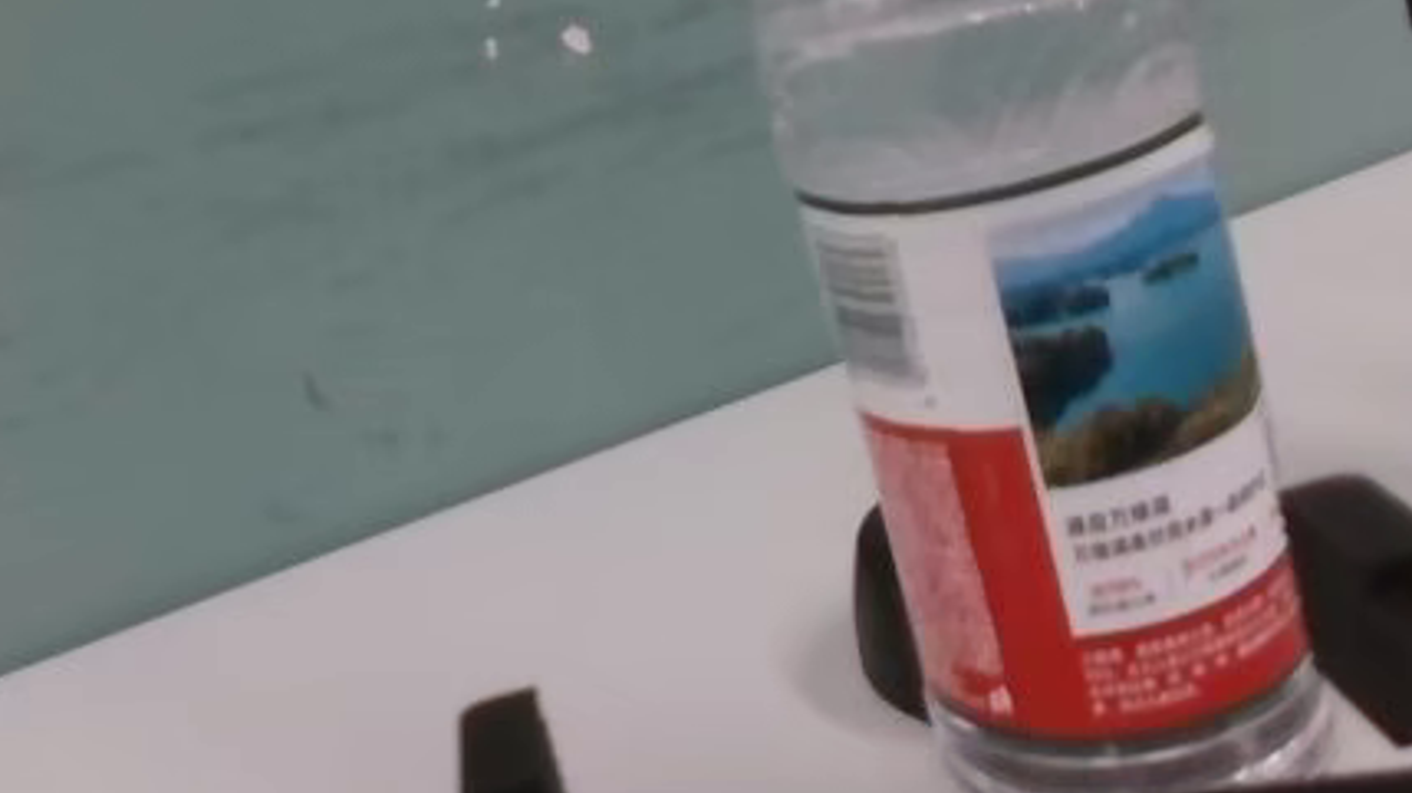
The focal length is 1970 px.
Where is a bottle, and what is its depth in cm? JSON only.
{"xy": [1035, 169], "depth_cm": 28.2}
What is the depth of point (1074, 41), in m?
0.28
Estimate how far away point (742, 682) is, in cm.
43.8
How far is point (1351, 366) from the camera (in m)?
0.52
